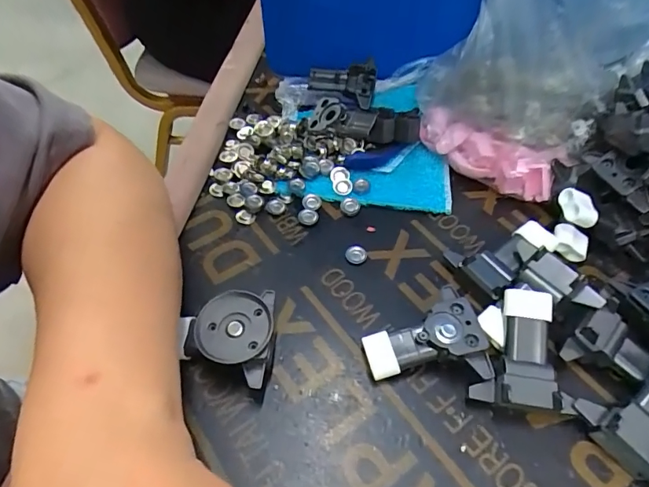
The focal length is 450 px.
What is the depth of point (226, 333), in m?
0.244
